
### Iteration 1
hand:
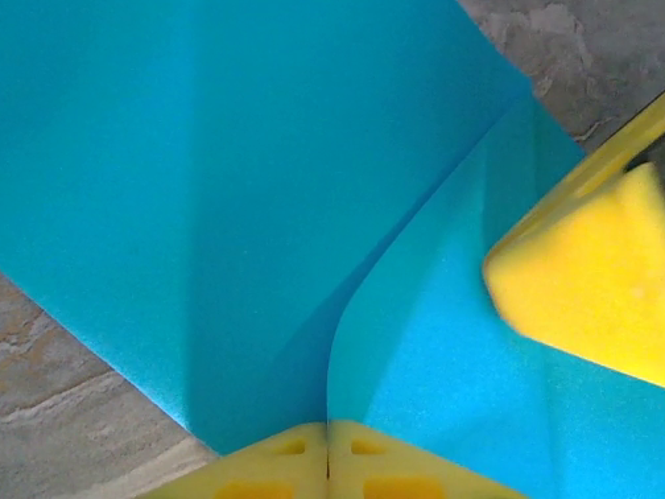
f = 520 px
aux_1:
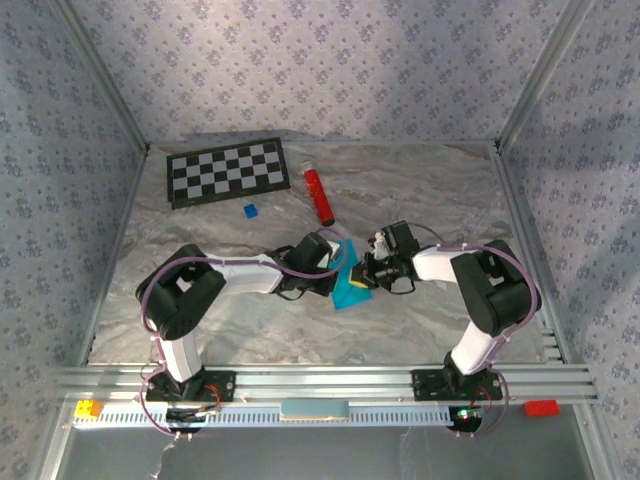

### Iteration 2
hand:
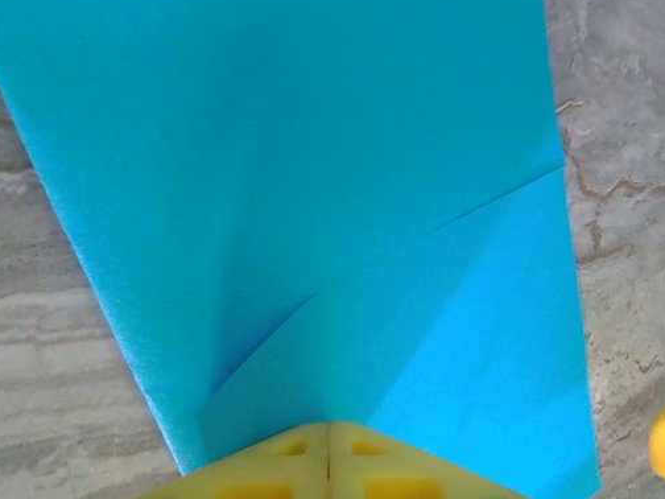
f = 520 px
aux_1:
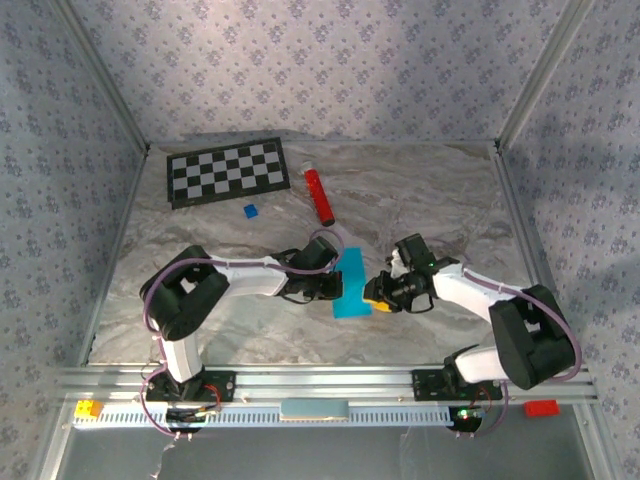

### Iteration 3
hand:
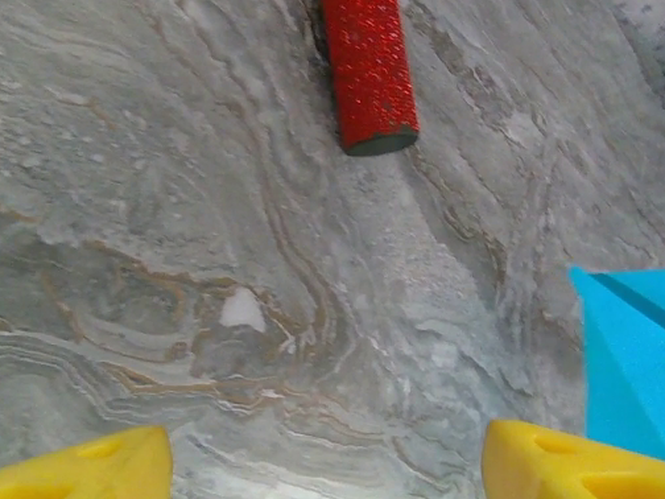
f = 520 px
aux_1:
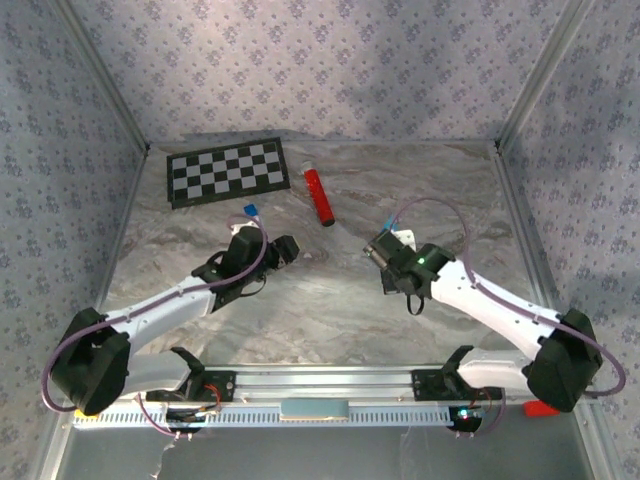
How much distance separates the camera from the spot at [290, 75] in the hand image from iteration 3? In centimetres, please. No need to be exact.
26 cm
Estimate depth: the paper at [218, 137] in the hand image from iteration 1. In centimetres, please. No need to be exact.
9 cm
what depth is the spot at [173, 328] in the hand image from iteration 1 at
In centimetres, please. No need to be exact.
9 cm
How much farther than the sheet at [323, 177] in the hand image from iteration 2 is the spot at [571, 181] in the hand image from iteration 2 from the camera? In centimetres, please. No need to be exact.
3 cm
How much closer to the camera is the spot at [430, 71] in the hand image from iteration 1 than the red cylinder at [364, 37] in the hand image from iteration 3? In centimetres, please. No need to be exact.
15 cm
